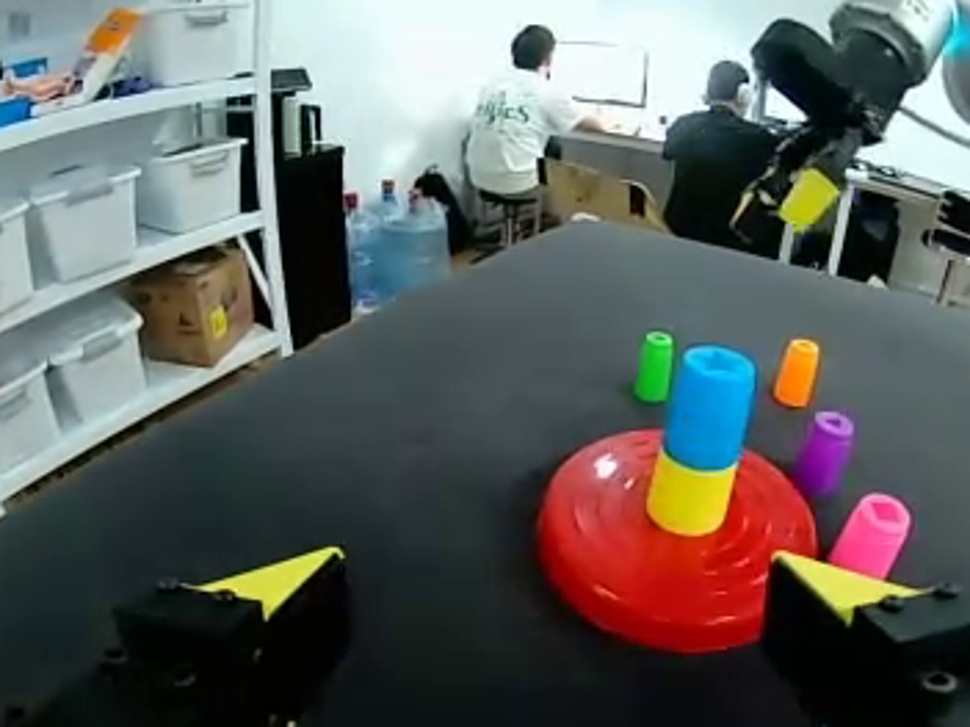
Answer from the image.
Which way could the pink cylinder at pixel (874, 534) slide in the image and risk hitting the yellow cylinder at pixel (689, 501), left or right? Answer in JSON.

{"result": "left"}

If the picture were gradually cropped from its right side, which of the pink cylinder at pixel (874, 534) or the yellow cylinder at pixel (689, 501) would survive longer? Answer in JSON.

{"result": "the yellow cylinder"}

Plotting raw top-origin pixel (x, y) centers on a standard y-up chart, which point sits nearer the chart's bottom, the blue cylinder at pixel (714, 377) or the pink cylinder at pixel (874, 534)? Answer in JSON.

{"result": "the blue cylinder"}

